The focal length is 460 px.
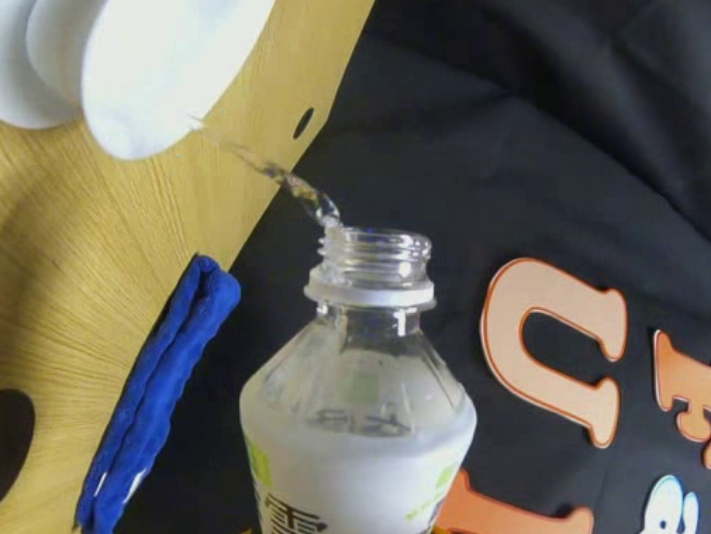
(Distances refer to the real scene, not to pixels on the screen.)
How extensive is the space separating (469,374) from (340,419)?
1.745 ft

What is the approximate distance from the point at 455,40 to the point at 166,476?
2.801 ft

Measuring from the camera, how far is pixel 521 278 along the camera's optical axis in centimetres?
66.8

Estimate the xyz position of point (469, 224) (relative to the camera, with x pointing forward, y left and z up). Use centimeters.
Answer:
(67.6, -17.4, 7.7)

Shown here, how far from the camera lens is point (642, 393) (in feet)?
2.13

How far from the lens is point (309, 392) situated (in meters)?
0.09

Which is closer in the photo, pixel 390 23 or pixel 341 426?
pixel 341 426

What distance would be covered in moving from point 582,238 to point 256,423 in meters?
0.79

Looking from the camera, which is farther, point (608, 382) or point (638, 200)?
point (638, 200)

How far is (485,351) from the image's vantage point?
59.5 centimetres

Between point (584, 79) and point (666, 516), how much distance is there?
90.7 cm

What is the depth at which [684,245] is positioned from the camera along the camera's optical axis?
2.742ft

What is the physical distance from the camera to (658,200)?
0.84 m

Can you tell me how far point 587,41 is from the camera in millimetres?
601

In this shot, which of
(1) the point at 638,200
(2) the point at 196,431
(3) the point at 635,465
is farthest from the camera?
(1) the point at 638,200

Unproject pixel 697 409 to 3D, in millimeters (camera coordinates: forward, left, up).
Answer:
(686, -716, -292)

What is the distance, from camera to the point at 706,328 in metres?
0.80

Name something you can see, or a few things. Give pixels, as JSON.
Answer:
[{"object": "water bottle", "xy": [355, 450]}]
